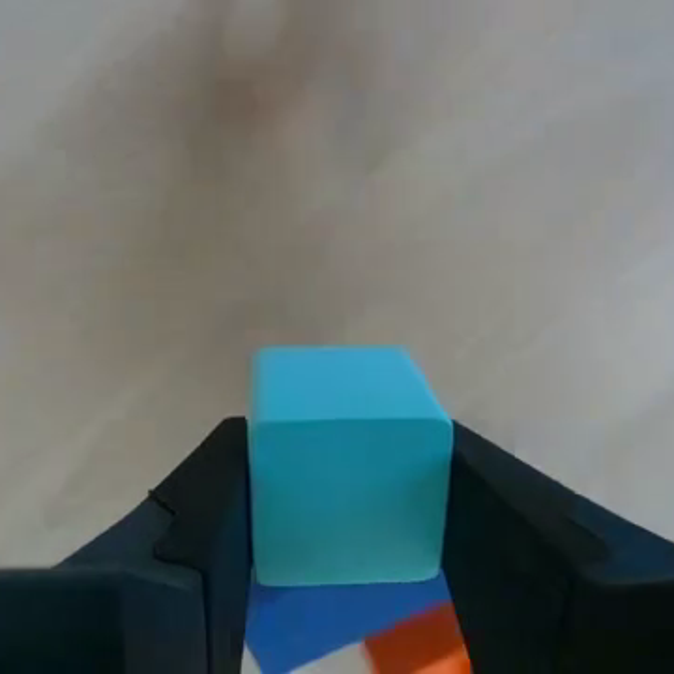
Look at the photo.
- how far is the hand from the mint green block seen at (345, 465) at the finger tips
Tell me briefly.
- Something like 0.8 in.
